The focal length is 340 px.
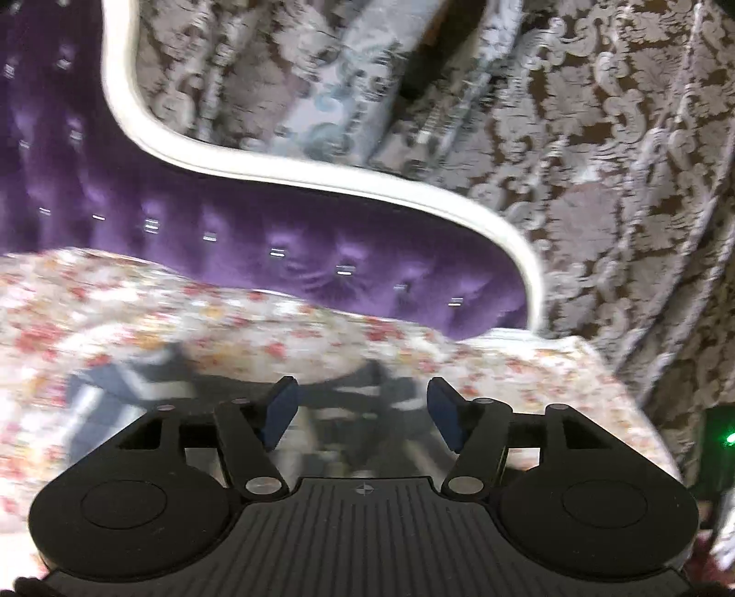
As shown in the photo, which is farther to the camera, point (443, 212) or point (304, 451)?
point (443, 212)

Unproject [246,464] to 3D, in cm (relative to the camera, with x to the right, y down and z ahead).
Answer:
(-2.6, 3.5, 6.7)

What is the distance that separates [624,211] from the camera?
46.3 cm

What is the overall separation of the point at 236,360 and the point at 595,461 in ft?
1.053

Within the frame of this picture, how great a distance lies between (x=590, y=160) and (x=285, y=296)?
53.0 centimetres

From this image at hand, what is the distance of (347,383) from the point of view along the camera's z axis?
348 mm

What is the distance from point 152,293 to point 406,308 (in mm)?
351

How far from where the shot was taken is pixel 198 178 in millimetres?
407

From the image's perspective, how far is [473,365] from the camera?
0.465m

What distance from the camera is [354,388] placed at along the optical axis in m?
0.343

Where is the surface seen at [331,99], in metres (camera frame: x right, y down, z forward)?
(-0.040, -0.262, 0.375)

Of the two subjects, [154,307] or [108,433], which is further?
[154,307]

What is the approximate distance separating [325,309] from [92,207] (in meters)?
0.374

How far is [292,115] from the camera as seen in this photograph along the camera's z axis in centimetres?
39.4

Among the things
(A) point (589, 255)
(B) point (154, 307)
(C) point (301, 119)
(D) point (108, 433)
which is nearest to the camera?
(D) point (108, 433)

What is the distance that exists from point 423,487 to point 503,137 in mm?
510

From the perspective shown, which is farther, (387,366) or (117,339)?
(387,366)

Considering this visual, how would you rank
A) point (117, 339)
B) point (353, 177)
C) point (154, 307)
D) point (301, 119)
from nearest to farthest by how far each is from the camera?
1. point (117, 339)
2. point (154, 307)
3. point (301, 119)
4. point (353, 177)

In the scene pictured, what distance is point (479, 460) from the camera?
0.226ft

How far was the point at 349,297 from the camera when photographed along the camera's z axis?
481 millimetres

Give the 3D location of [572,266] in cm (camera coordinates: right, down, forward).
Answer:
(39.1, -7.7, 55.6)

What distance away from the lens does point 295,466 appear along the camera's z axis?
236 mm

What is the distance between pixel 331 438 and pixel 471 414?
0.201 m
